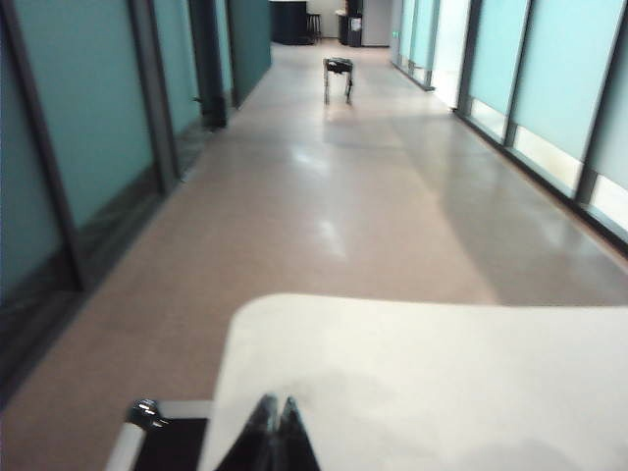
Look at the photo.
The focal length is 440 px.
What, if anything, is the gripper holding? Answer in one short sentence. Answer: The gripper doesn't appear to be holding anything.
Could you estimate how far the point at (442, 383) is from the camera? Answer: Approx. 31cm
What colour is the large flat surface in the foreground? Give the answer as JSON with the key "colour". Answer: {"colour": "white"}
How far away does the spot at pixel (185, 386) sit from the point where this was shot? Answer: Approx. 110cm
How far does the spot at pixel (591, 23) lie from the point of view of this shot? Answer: Approx. 187cm
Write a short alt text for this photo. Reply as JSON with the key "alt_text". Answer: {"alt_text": "A long hallway lined with glass panels, with a dark legged object standing at the far end and a white surface in the foreground."}
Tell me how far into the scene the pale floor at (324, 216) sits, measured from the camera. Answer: Approx. 194cm
